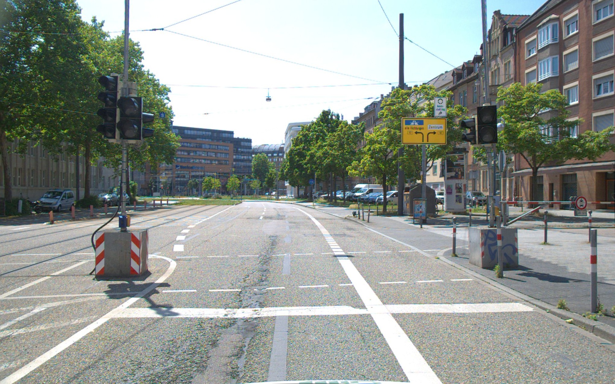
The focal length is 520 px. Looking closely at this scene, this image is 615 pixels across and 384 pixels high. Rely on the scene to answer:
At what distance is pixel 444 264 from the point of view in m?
11.1

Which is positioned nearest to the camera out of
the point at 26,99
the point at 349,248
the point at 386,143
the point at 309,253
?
the point at 309,253

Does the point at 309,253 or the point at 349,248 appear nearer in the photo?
the point at 309,253

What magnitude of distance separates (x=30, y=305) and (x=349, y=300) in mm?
4320

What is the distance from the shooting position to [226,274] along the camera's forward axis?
9749 mm

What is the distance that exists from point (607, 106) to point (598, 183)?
18.2ft

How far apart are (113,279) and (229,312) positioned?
10.5 ft

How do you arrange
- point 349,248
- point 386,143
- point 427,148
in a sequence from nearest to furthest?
point 349,248, point 427,148, point 386,143

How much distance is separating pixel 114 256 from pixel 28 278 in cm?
179

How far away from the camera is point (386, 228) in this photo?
73.9 feet

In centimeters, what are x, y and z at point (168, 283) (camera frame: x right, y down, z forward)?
(-243, 152, 875)

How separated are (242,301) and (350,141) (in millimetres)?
49704

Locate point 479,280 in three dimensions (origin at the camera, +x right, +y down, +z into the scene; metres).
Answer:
(2.95, 1.54, 9.13)

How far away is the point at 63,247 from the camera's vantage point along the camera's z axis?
14713 mm

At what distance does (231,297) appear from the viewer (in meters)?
7.56

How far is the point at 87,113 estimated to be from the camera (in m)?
37.6

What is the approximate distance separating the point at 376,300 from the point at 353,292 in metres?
0.72

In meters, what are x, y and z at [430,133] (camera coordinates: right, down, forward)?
(5.77, -2.56, 25.27)

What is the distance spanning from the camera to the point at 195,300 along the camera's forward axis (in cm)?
738

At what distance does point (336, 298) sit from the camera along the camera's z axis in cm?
759

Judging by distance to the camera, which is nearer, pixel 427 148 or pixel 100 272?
pixel 100 272

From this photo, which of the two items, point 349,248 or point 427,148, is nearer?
point 349,248

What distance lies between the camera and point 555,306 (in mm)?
6885
